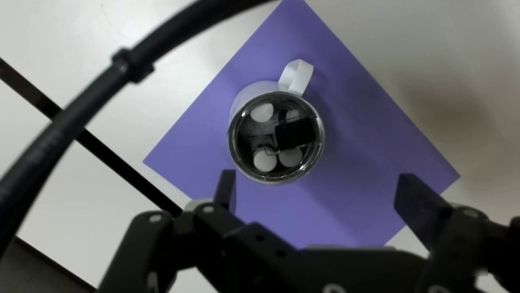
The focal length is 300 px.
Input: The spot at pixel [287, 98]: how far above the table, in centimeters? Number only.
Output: 9.8
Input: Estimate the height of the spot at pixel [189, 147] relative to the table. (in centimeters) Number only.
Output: 0.0
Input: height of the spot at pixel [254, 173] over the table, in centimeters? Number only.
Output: 9.8
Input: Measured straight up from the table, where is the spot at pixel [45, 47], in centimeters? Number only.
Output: 0.0
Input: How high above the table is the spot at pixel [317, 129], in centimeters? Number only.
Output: 10.0
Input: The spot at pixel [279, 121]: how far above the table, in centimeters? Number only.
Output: 9.3
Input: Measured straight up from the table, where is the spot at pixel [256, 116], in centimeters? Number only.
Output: 9.4
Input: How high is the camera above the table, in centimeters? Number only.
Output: 34.3
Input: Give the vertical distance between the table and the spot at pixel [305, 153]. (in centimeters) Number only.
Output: 9.2
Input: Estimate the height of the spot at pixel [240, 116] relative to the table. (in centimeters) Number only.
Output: 9.7
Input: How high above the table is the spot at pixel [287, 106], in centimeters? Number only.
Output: 9.6
